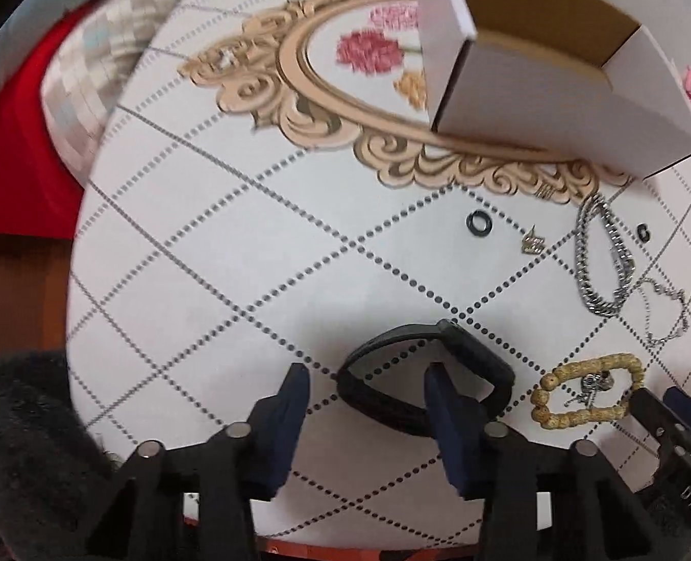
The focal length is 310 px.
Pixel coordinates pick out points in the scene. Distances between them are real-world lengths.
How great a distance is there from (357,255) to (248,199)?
0.207 ft

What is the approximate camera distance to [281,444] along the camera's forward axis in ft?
0.26

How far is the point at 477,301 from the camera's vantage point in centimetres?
14.1

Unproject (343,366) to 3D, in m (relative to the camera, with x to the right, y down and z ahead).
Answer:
(-0.001, 0.038, 0.133)

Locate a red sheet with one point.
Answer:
(23, 146)

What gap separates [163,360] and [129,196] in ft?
0.33

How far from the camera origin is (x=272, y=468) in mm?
68

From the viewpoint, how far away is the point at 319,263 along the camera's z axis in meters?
0.15

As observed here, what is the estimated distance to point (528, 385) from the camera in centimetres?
13.6

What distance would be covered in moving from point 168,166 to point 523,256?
206 mm

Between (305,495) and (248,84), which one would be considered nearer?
(305,495)

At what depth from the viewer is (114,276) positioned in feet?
0.49

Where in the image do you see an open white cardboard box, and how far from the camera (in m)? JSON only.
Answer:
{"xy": [563, 100], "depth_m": 0.102}

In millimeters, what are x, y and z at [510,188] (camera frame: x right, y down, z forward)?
(88, -50, 147)

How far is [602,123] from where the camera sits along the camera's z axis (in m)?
0.11

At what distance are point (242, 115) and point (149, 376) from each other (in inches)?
6.14

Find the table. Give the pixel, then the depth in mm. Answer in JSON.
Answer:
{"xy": [212, 258], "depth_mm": 148}

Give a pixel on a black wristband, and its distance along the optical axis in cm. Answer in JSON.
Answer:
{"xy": [389, 404], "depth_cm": 13.0}

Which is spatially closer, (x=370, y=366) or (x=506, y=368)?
(x=506, y=368)

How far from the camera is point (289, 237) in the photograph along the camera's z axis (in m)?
0.15

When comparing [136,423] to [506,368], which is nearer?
[506,368]
